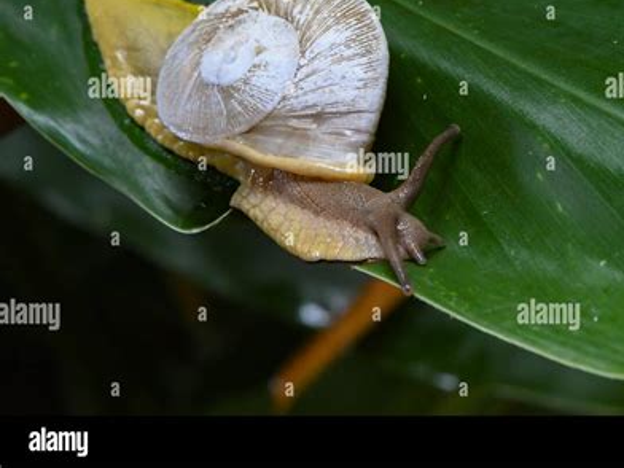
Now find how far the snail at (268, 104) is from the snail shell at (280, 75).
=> 0.6 centimetres
